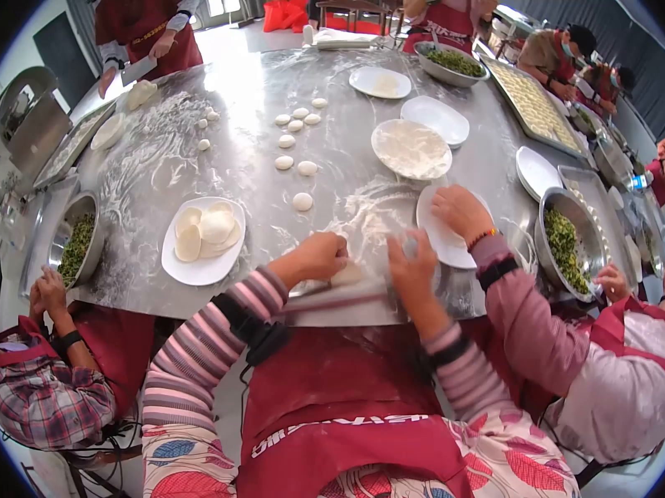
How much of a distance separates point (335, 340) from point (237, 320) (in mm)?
259

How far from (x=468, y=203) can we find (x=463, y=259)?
0.360 feet

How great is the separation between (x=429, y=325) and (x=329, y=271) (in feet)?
0.540

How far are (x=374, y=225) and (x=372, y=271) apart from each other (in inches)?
3.62

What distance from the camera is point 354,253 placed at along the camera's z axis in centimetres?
45.3

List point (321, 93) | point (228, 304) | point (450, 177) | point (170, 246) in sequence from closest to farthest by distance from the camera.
point (228, 304), point (170, 246), point (450, 177), point (321, 93)

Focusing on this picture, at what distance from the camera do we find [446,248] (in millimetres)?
443

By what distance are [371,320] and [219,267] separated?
12.01 inches

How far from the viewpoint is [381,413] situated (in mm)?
325

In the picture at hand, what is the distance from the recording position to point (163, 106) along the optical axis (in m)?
0.663

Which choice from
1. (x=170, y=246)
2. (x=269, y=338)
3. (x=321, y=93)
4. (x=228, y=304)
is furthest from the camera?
(x=321, y=93)

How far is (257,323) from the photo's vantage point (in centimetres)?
30.7

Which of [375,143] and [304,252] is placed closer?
[304,252]

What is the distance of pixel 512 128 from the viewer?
64.3cm

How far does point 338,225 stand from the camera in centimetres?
47.4

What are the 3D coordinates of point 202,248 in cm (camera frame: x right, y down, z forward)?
(-24.5, 0.0, 44.0)

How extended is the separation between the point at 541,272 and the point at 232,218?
0.696m

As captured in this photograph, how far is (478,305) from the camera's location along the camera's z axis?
0.425m

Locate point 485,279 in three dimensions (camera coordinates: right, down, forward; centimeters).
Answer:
(22.8, 4.6, 33.0)

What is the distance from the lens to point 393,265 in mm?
346

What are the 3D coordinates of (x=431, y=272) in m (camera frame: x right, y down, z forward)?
(0.135, 0.032, 0.331)

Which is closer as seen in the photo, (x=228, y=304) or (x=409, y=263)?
(x=228, y=304)

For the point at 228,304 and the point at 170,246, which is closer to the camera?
the point at 228,304
